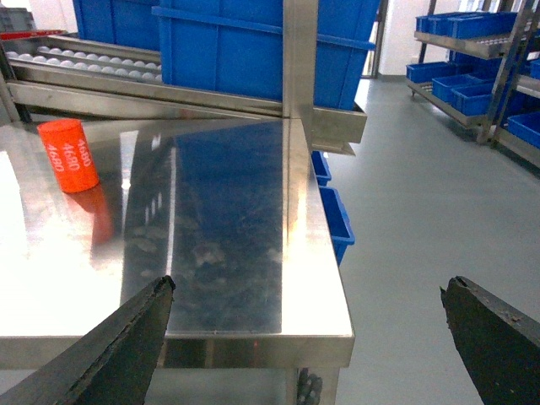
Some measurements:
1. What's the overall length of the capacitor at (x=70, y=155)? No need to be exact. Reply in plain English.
The object referred to as the capacitor at (x=70, y=155) is roughly 9 cm long.
